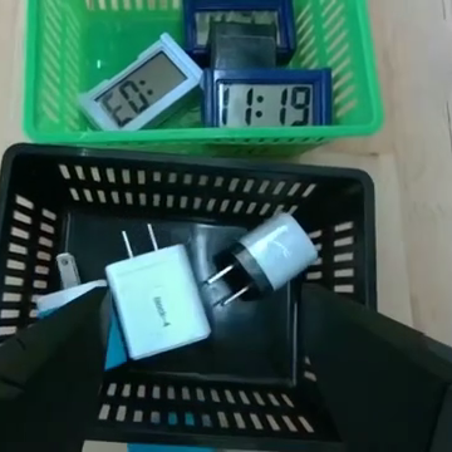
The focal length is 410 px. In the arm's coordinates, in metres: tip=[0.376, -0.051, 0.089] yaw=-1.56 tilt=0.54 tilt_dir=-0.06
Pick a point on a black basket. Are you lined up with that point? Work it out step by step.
Black basket: at (224, 393)
Spot straight below the gripper: (187, 303)
Gap right in the image ~ 0.018 m
Gap up in the image ~ -0.042 m
Image right, in the arm's axes = (cos(yaw), sin(yaw)) = (cos(-1.56), sin(-1.56)) = (0.011, -1.000)
Image up, in the arm's axes = (-sin(yaw), cos(yaw)) = (1.000, 0.011)
Move = gap right * image right + gap up * image up = 0.018 * (0.011, -1.000) + (-0.042) * (1.000, 0.011) = (-0.042, -0.018) m
Goal = tip + move = (0.376, -0.051) + (-0.042, -0.018) = (0.334, -0.069) m
Distance to move = sqrt((-0.042)**2 + (-0.018)**2) = 0.046 m
Lined up (within 0.02 m)? 0.046 >= 0.02, so no
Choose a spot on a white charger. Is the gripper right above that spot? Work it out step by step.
White charger: at (151, 278)
Spot straight below the gripper: (187, 303)
Gap right in the image ~ -0.016 m
Gap up in the image ~ 0.011 m
Image right, in the arm's axes = (cos(yaw), sin(yaw)) = (cos(-1.56), sin(-1.56)) = (0.011, -1.000)
Image up, in the arm's axes = (-sin(yaw), cos(yaw)) = (1.000, 0.011)
Move = gap right * image right + gap up * image up = -0.016 * (0.011, -1.000) + 0.011 * (1.000, 0.011) = (0.011, 0.016) m
Goal = tip + move = (0.376, -0.051) + (0.011, 0.016) = (0.387, -0.035) m
Distance to move = sqrt(0.011**2 + 0.016**2) = 0.019 m
Lined up (within 0.02 m)? 0.019 < 0.02, so yes
